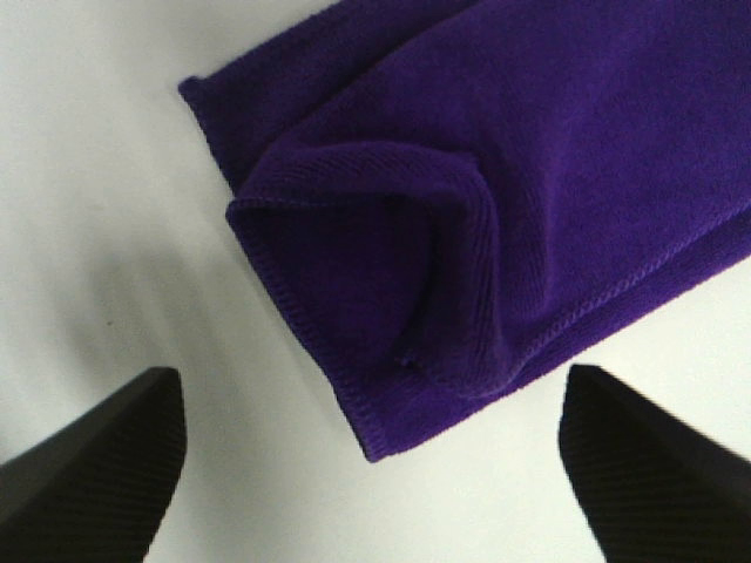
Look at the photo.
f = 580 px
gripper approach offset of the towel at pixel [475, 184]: 0.066 m
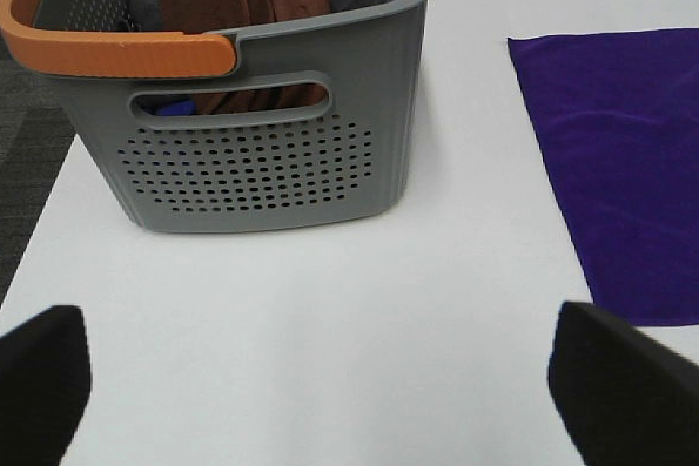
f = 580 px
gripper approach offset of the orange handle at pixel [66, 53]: 0.237 m
